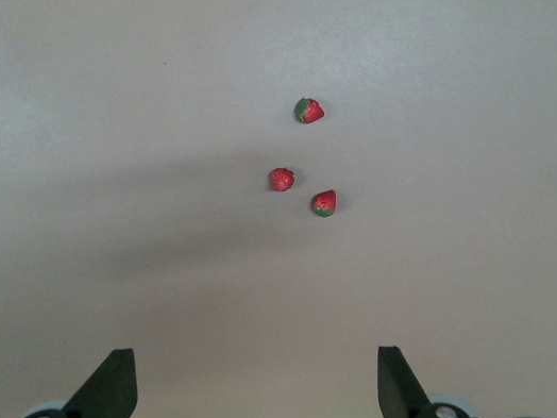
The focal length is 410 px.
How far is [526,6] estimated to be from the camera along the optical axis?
50.8 centimetres

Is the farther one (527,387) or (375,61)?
(527,387)

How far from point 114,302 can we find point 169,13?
421 mm

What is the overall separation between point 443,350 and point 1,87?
0.74 meters

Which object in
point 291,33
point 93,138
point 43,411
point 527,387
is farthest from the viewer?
point 527,387

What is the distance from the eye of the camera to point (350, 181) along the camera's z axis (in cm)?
57.2

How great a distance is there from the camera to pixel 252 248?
23.68 inches

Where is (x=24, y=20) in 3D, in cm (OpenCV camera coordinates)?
(-32.7, -24.3, 52.6)

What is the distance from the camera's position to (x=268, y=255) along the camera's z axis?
604 mm

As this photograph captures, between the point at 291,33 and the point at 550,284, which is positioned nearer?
the point at 291,33

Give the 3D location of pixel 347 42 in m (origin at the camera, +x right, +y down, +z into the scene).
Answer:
(0.088, -0.215, 0.524)

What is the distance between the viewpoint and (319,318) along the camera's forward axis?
627 mm

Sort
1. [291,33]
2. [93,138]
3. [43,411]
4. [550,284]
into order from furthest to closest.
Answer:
[550,284], [93,138], [291,33], [43,411]

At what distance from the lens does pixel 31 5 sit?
0.52 m

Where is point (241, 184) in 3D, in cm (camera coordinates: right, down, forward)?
(-5.1, -3.4, 57.7)

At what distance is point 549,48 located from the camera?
52.0 cm

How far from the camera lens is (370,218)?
1.919 feet

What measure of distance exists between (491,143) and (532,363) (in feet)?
1.18

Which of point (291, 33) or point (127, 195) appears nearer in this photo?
point (291, 33)

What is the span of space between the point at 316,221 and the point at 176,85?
0.27 m

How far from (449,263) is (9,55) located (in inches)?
26.36

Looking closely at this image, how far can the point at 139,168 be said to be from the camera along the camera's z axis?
57.4 cm

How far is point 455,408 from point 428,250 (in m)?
0.52
